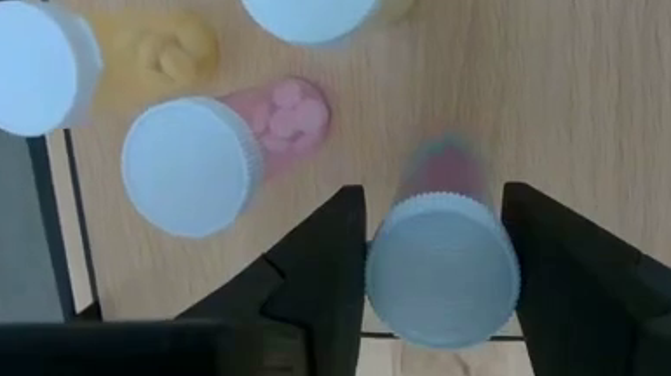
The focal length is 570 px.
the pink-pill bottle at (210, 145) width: 22 mm.
